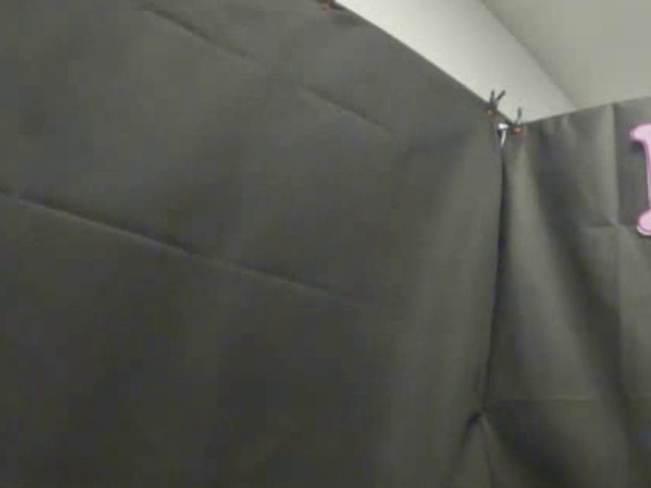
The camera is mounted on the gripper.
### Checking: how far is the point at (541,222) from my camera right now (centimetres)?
101.2 cm

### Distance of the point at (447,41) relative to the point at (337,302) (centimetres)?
139.1 cm

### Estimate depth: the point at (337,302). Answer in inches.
32.1 in

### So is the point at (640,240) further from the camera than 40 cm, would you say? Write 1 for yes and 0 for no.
1

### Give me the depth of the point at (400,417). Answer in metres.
0.797 m

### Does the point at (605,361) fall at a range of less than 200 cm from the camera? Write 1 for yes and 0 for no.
1

